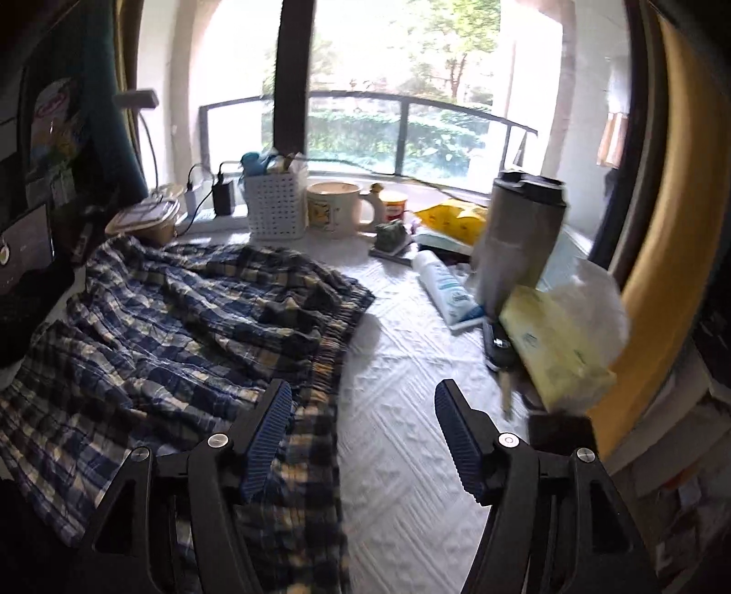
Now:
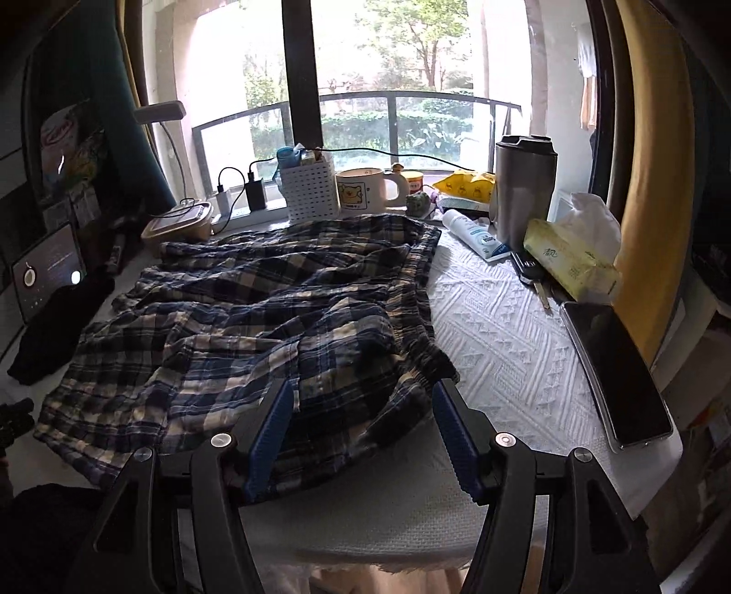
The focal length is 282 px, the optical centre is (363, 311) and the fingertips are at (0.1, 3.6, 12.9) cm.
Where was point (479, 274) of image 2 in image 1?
[435, 347]
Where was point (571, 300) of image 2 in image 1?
[540, 408]
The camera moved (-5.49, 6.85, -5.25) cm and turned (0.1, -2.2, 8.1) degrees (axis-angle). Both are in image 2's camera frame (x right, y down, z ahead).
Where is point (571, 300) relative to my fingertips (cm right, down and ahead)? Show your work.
Match in image 1: (540, 408)
Lens distortion: too large to triangulate
Depth: about 25.0 cm
Right of the camera: about 23.1 cm
Down from the camera: about -1.2 cm
Offset = (right, down, depth) - fingertips = (23.1, -1.2, 25.0) - (0.1, 3.6, 12.9) = (23.0, -4.8, 12.1) cm
Between the fingers? no
